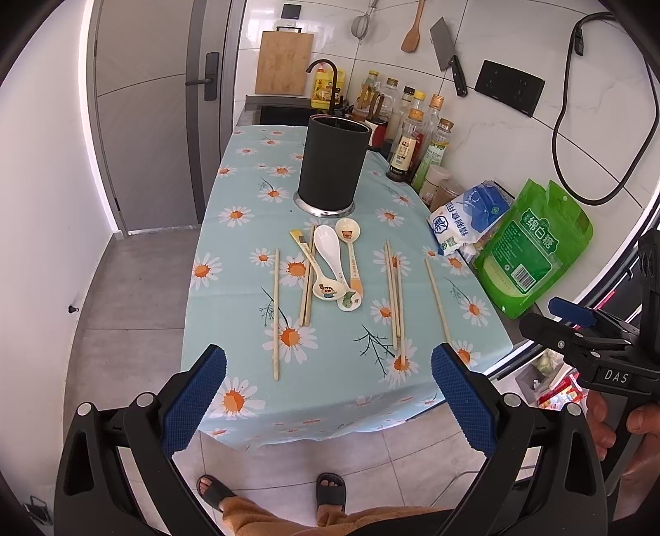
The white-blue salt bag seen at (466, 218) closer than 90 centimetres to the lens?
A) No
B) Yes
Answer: B
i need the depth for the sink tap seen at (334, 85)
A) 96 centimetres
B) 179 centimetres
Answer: A
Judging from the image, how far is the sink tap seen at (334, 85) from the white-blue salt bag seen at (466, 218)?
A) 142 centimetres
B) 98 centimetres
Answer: B
